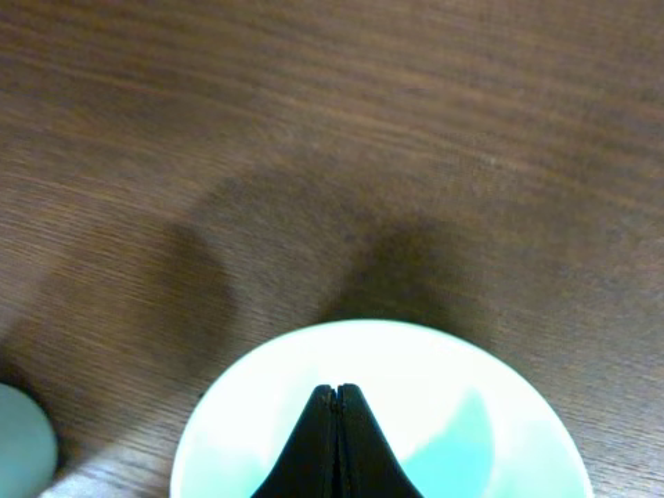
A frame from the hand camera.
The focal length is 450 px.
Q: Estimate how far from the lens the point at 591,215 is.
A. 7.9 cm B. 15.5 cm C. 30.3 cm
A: B
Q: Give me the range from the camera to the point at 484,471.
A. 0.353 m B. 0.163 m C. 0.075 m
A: B
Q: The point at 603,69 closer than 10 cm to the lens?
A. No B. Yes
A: A
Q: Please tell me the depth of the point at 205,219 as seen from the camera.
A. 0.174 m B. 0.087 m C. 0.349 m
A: A
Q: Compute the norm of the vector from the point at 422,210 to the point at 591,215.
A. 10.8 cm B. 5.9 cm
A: B
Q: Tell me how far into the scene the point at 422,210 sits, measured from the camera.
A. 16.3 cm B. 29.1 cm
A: A
